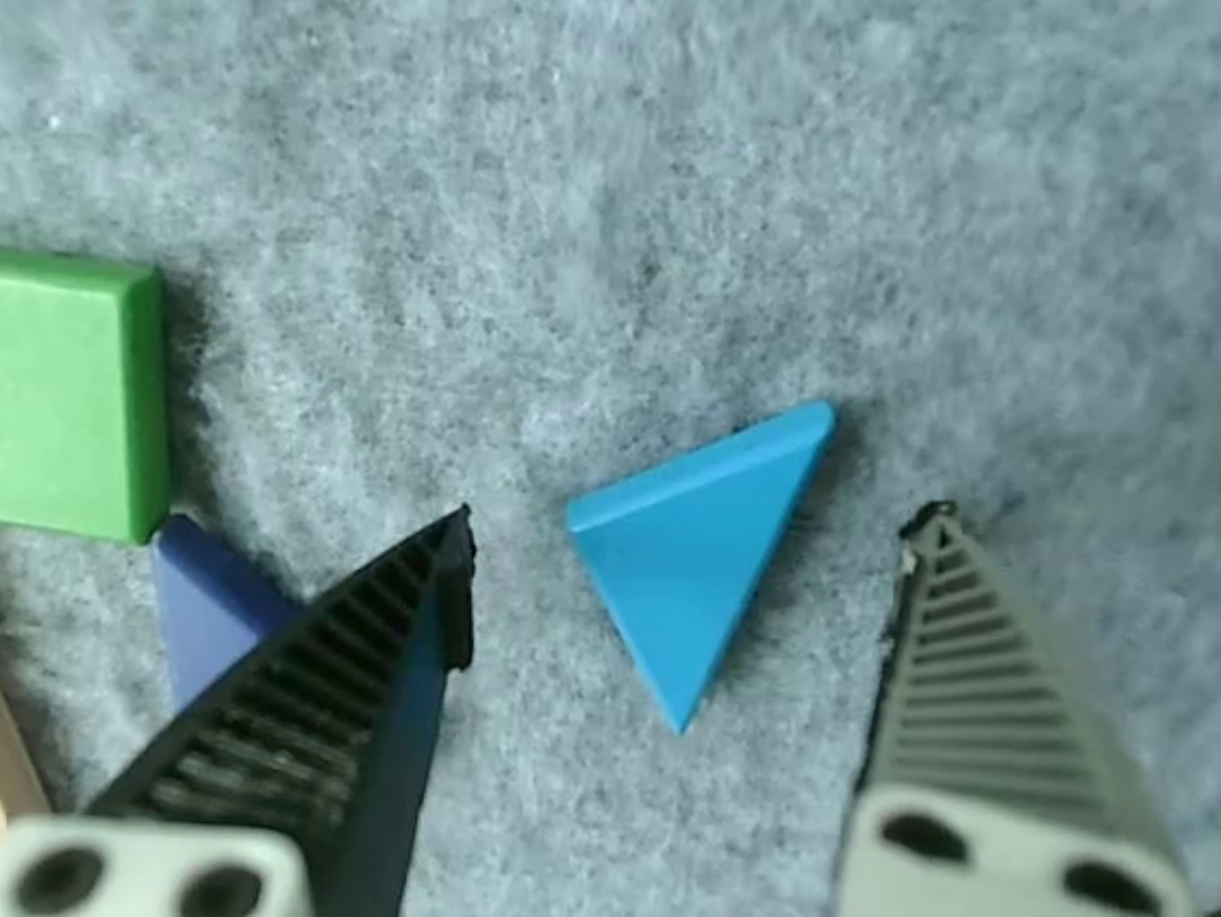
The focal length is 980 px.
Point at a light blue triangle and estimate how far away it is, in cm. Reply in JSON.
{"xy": [681, 537], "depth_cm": 11.6}
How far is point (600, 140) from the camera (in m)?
0.109
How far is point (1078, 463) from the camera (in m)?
0.117
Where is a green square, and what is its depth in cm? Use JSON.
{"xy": [14, 361], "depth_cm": 11.6}
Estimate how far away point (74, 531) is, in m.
0.123
